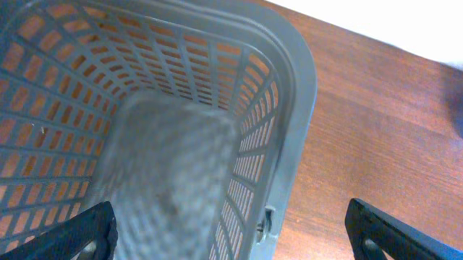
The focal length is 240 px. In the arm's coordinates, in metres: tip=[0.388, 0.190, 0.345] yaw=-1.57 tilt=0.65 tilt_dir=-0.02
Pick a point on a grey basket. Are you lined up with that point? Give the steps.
Grey basket: at (218, 54)
Where the gripper would land if lowered straight down: (228, 185)
Gap right in the picture ~ -0.013 m
Gap up in the picture ~ 0.139 m
Picture right, in the arm's axes = (cos(yaw), sin(yaw)) = (cos(-1.57), sin(-1.57)) = (0.001, -1.000)
Picture up, in the arm's axes = (-sin(yaw), cos(yaw)) = (1.000, 0.001)
Move = gap right * picture right + gap up * picture up = -0.013 * (0.001, -1.000) + 0.139 * (1.000, 0.001) = (0.139, 0.013) m
Target = tip + move = (0.388, 0.190) + (0.139, 0.013) = (0.527, 0.203) m
Length of the move = sqrt(0.139**2 + 0.013**2) = 0.140 m
Lined up (within 0.02 m)? 0.140 >= 0.02, so no
